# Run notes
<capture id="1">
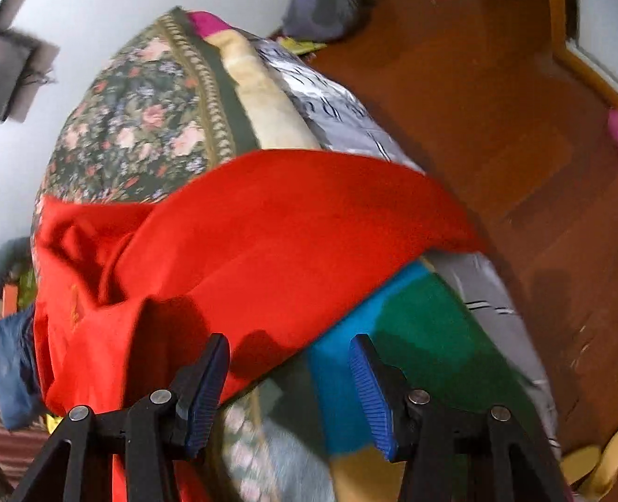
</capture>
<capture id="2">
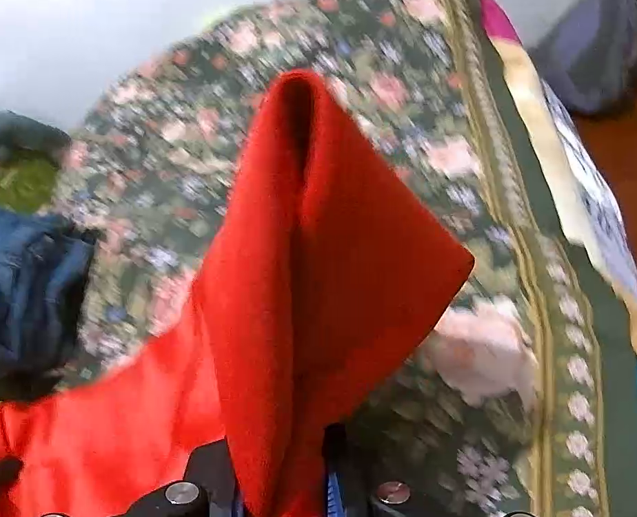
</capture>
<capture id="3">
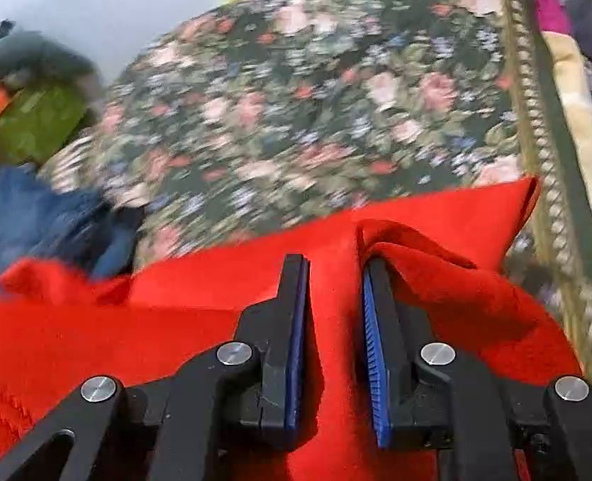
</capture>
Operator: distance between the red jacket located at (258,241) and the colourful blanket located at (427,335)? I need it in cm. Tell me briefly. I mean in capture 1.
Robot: approx 9.5 centimeters
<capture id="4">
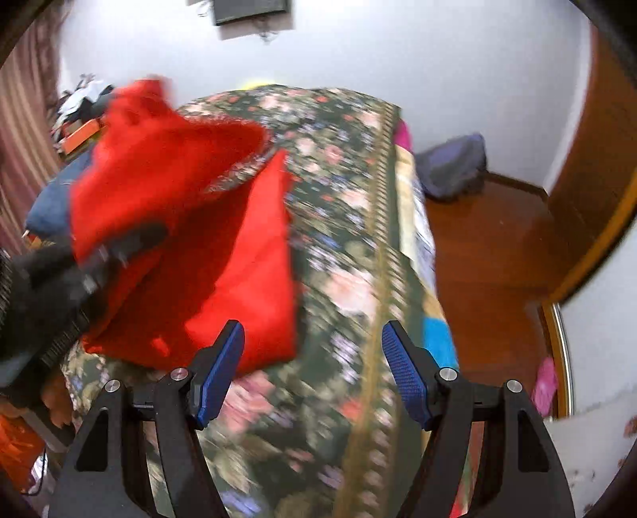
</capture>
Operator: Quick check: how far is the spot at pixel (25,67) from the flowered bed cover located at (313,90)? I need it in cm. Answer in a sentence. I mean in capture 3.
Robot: That's roughly 140.6 centimeters.
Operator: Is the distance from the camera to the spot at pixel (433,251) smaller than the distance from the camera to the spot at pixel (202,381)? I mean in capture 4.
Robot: no
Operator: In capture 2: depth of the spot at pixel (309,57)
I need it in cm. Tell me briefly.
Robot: Estimated at 52.6 centimeters.
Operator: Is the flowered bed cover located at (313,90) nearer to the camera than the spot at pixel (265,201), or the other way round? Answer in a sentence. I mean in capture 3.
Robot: I'd say the spot at pixel (265,201).
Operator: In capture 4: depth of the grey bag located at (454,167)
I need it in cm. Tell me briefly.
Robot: Roughly 102.9 centimeters.
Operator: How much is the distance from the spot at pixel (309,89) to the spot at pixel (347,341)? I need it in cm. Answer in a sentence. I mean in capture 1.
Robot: They're about 38.4 centimeters apart.
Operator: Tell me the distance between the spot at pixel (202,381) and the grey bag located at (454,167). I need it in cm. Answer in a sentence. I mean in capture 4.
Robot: The distance is about 134.0 centimeters.
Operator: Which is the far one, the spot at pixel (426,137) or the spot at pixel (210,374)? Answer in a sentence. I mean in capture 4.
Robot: The spot at pixel (426,137) is more distant.
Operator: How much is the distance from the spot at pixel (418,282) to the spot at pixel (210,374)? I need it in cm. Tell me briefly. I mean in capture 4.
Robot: Straight line: 26.9 centimeters.
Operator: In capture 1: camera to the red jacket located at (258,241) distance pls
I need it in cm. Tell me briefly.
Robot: Looks like 14.8 centimeters.
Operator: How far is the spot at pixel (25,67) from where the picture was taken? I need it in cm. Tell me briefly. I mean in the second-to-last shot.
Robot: Approximately 134.7 centimeters.
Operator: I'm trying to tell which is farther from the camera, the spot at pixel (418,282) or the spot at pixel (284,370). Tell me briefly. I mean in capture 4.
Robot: The spot at pixel (418,282).
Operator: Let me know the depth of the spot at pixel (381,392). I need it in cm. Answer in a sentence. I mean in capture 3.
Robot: The camera is 7.6 centimeters from the spot at pixel (381,392).
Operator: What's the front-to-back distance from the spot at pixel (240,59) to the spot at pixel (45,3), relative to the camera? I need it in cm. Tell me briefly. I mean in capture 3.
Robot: Something like 72.9 centimeters.
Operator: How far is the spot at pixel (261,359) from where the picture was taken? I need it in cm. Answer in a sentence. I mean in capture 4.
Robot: That's 17.0 centimeters.
